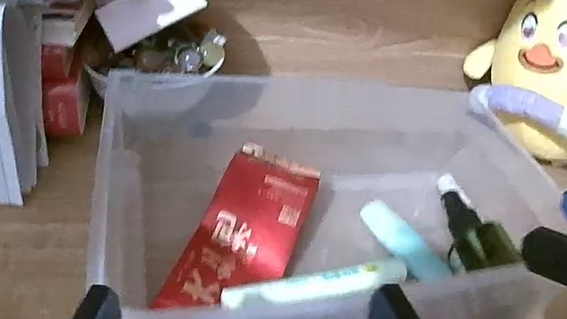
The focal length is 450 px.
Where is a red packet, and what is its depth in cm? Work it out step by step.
Pixel: (256, 214)
Endpoints: (201, 221), (286, 269)
Span in pixels = sqrt((286 - 201)**2 + (269 - 221)**2) = 98 px
Actual span ~ 5.5 cm
Distance = focal length * actual span / span in pixels = 450 * 5.5 / 98 = 25.3 cm
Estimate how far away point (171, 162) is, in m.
0.294
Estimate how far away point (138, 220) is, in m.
0.262
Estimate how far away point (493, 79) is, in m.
0.400
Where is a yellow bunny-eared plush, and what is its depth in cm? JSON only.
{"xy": [564, 43], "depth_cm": 31.2}
